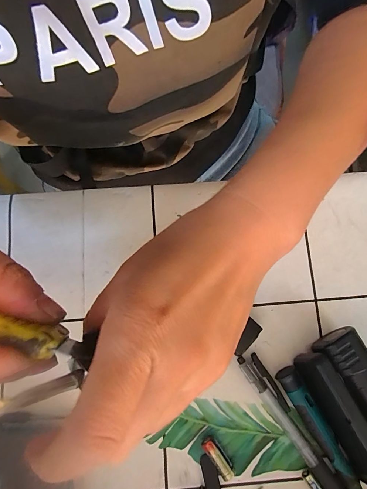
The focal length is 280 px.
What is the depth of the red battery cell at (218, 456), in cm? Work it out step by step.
Edge pixels: (204, 438), (231, 479)
True span ~ 3.3 cm
Span in the image = sqrt((231 - 204)**2 + (479 - 438)**2) = 49 px
Depth = focal length * true span / span in the image = 280 * 3.3 / 49 = 18.9 cm
